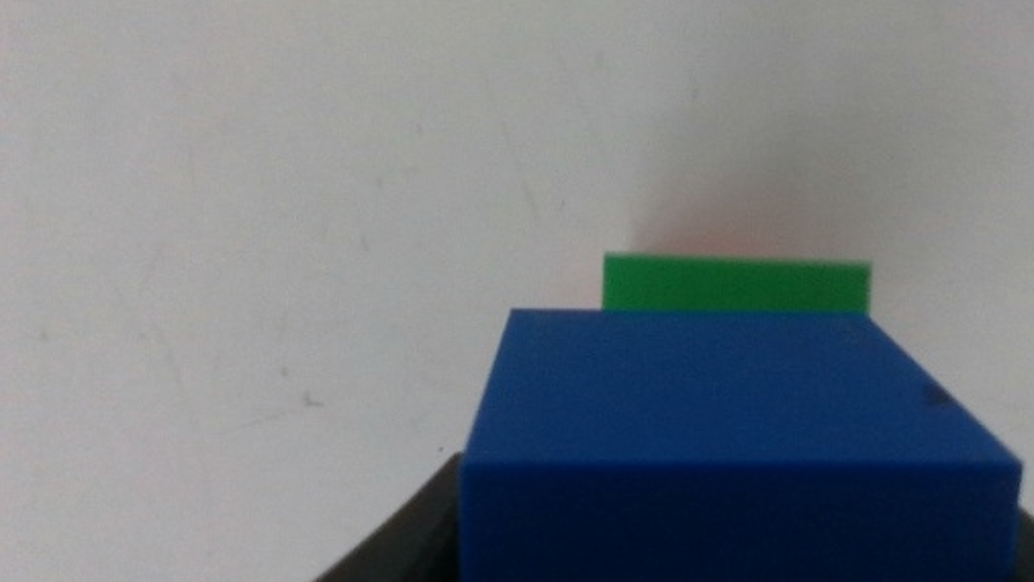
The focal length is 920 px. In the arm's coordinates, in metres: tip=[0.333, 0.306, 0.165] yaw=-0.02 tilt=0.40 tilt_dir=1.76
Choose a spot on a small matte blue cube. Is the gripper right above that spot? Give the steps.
Small matte blue cube: pixel (740, 491)
Going straight down, the gripper lands at: (700, 534)
Offset right in the image ~ 0.005 m
Offset up in the image ~ 0.009 m
Image right, in the arm's axes = (cos(yaw), sin(yaw)) = (cos(-0.02), sin(-0.02)) = (1.000, -0.020)
Image up, in the arm's axes = (-sin(yaw), cos(yaw)) = (0.020, 1.000)
Move = offset right * image right + offset up * image up = 0.005 * (1.000, -0.020) + 0.009 * (0.020, 1.000) = (0.005, 0.009) m
Goal = tip + move = (0.333, 0.306) + (0.005, 0.009) = (0.338, 0.315) m
Length of the move = sqrt(0.005**2 + 0.009**2) = 0.010 m
Lined up (within 0.02 m)? 0.010 < 0.02, so yes
